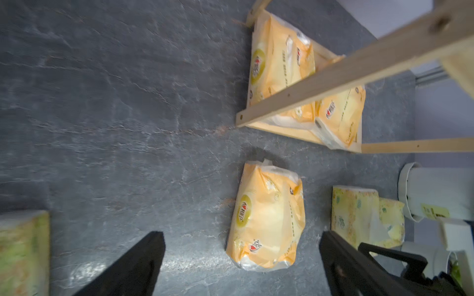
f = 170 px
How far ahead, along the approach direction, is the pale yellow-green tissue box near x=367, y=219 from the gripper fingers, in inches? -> The pale yellow-green tissue box near x=367, y=219 lies ahead of the gripper tips, along the gripper axis, by 6.4 inches.
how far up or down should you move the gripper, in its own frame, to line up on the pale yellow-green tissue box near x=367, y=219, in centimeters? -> For the arm to point straight at the pale yellow-green tissue box near x=367, y=219, its up/down shift in the gripper's frame is 17.4 centimeters down.
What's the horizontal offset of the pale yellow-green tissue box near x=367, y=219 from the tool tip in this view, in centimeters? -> In the left-right direction, the pale yellow-green tissue box near x=367, y=219 is displaced from the claw by 24.8 centimeters to the right.
